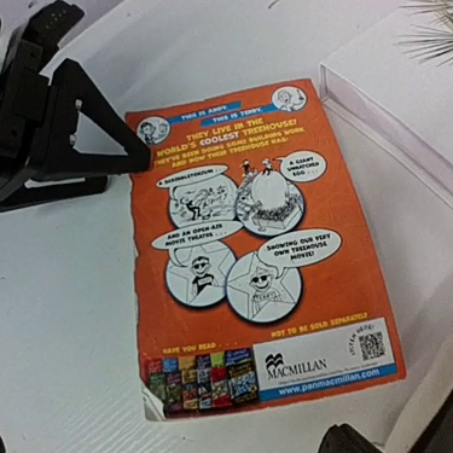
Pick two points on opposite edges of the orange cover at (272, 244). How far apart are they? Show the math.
Actual size ≈ 12.9 cm
Endpoints: (135, 273), (366, 226)
Size in pixels = √((366 − 135)² + (273 − 226)²) = 236 px
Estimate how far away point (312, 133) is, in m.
0.24
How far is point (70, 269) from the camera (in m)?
0.28
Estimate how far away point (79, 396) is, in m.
0.24
